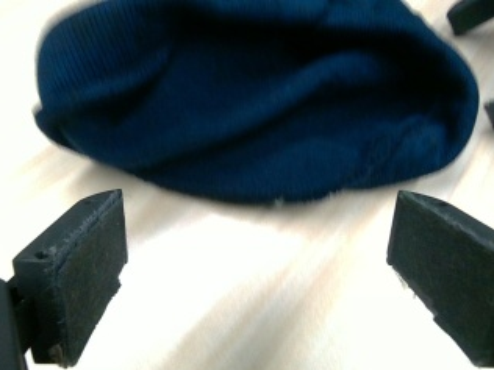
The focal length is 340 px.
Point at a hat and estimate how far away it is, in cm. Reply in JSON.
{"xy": [257, 102], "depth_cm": 17.1}
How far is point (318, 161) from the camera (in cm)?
17.2
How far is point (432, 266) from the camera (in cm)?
8.2
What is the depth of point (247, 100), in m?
0.172
